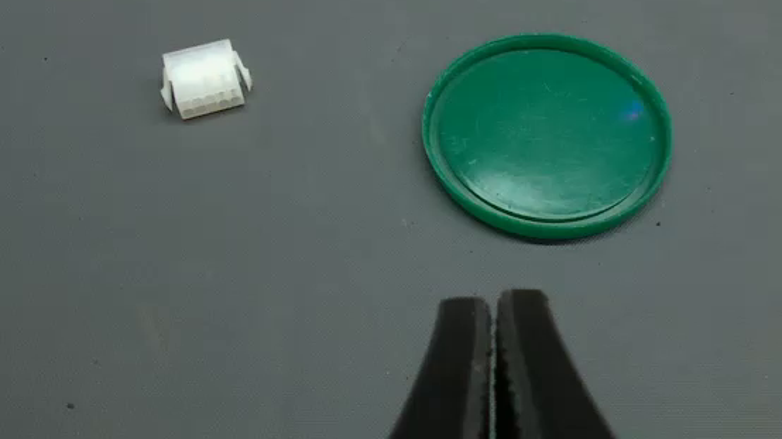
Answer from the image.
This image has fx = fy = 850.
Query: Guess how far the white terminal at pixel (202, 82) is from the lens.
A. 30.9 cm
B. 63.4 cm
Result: A
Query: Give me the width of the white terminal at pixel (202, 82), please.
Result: 3.1 cm
